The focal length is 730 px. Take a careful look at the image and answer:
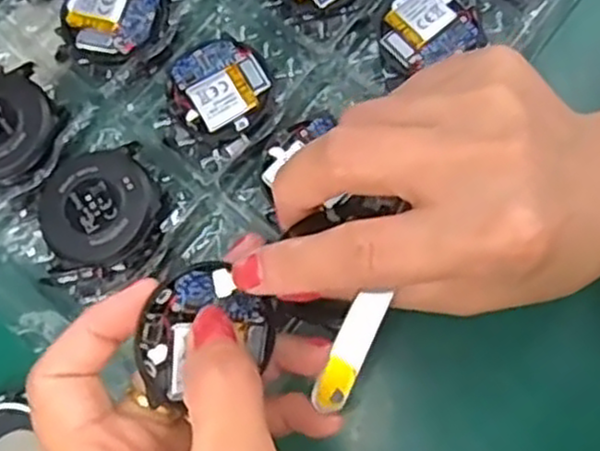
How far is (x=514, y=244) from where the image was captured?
183 mm

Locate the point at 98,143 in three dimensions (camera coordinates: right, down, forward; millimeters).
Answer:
(-81, -35, 307)

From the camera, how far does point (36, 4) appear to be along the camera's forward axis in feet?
1.065

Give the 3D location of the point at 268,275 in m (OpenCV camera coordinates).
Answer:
(-0.008, 0.013, 0.211)

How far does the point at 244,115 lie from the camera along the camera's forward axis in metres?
0.297

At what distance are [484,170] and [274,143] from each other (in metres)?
0.123

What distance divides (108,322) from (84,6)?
155mm

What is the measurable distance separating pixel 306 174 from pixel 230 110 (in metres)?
0.102

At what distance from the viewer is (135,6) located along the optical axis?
1.012 feet

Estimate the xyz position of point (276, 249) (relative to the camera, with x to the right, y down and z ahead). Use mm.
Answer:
(-6, 6, 210)

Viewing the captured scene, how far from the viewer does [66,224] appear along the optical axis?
0.290m

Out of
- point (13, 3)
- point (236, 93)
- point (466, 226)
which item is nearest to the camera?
point (466, 226)

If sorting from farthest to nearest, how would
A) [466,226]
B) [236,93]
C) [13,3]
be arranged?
[13,3] → [236,93] → [466,226]

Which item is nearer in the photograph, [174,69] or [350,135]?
[350,135]

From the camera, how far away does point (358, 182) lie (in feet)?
0.646

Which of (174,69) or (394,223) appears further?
(174,69)

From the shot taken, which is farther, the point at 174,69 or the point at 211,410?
the point at 174,69

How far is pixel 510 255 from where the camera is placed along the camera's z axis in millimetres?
185

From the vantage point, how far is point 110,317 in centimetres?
21.9

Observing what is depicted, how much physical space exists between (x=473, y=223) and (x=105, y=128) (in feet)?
0.588

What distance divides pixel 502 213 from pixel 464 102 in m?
0.035

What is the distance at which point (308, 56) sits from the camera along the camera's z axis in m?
0.306

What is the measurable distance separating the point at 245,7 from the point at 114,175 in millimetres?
90
